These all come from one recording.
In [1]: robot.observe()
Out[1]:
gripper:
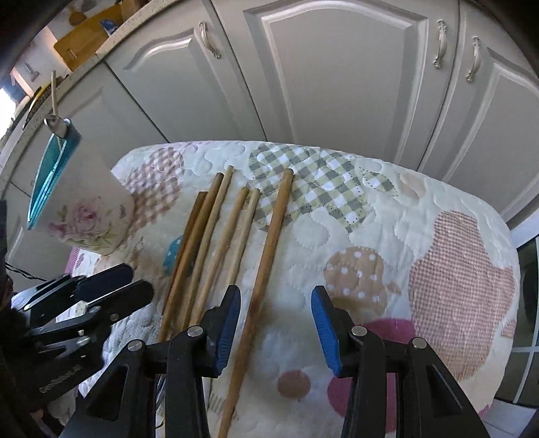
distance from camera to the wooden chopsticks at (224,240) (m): 0.16
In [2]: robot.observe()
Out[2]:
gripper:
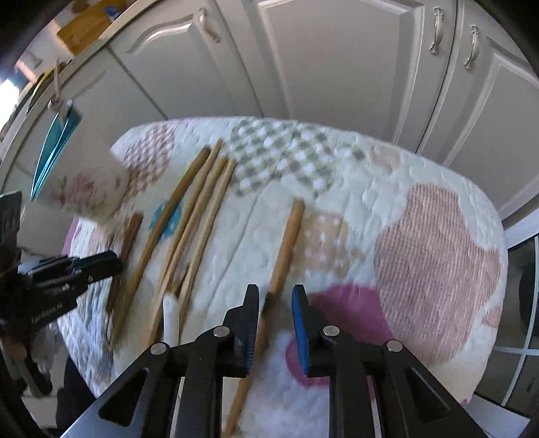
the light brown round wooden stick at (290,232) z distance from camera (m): 0.14
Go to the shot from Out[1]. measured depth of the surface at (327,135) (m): 0.48
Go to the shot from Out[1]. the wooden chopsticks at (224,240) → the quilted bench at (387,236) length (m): 0.12
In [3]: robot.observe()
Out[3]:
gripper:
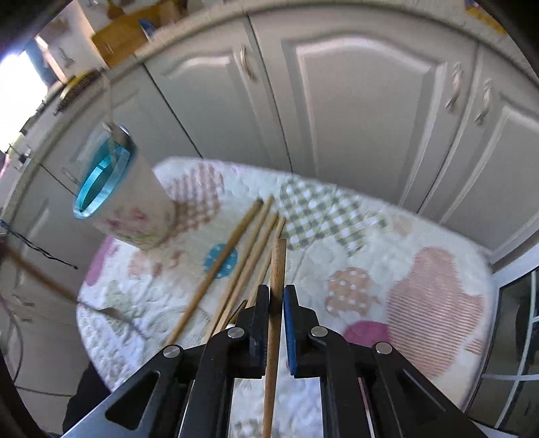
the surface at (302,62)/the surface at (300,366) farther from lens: surface at (302,62)
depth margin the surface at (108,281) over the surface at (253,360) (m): 0.19
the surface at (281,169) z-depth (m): 0.72
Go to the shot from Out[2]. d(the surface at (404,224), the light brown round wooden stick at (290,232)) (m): 0.08
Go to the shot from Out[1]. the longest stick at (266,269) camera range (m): 0.14
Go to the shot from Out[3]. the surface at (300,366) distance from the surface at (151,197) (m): 0.24
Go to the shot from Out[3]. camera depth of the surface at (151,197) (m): 0.22
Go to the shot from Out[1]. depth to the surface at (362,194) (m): 0.15
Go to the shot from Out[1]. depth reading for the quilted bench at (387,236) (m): 0.13
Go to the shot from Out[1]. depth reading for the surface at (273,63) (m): 0.32
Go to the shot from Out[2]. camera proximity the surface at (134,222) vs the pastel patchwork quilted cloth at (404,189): pastel patchwork quilted cloth at (404,189)
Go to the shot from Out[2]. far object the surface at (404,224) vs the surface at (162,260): surface at (162,260)
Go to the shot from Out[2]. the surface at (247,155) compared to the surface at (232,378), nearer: surface at (232,378)
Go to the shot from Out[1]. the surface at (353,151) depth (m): 0.50
